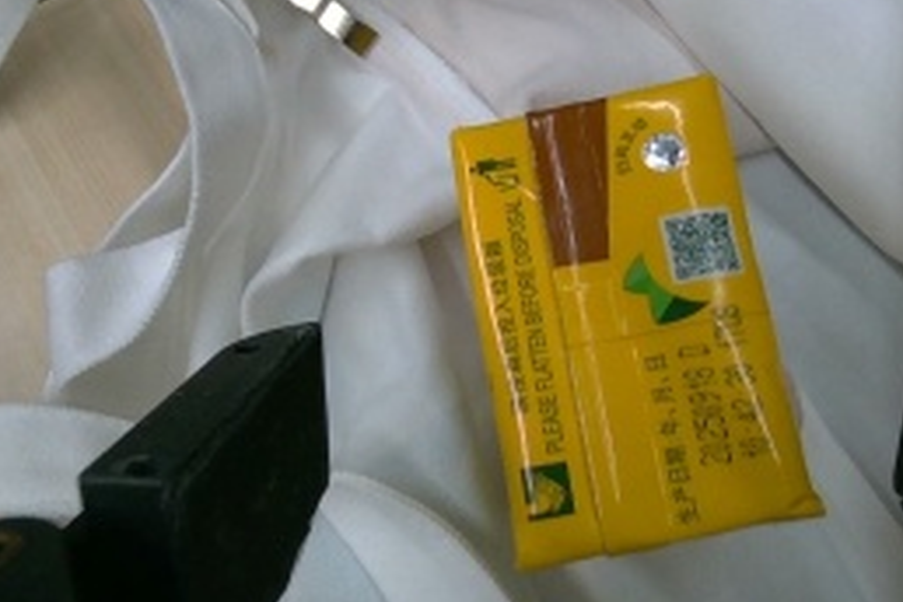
Tell me how long the yellow juice carton at <617, 295> is, end to end. Measure in centimeters. Use a full sentence.
From one end to the other, the yellow juice carton at <617, 295> is roughly 6.2 centimetres.
Give your best guess for how wide the yellow juice carton at <617, 295> is. Measure in centimeters. Use a full sentence.
The real-world width of the yellow juice carton at <617, 295> is close to 3.8 centimetres.
Tell me how far into the scene the yellow juice carton at <617, 295> sits, measured from the camera. Measure in centimeters. Use a full sentence.
The yellow juice carton at <617, 295> is at a depth of 10.3 centimetres.
